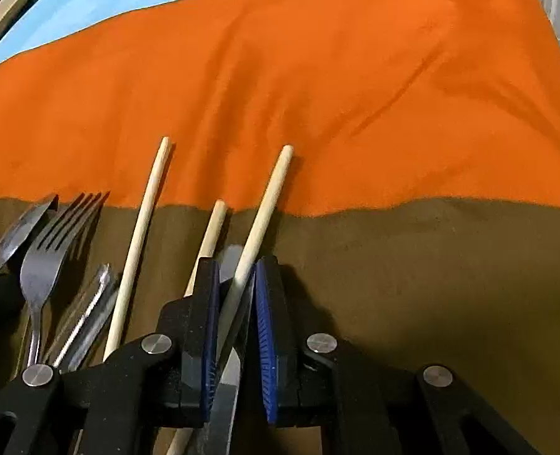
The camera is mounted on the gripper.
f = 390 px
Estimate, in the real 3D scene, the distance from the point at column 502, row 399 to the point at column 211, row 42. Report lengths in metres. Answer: Looks like 0.204 m.
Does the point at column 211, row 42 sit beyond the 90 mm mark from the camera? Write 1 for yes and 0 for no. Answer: 1
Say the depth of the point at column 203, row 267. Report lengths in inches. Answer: It's about 4.5 in away.
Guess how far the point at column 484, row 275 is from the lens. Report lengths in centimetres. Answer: Maybe 10.8 cm.
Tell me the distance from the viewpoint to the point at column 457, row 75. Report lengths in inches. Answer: 5.4 in or so.
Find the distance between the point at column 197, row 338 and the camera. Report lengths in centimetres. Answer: The depth is 8.5 cm.
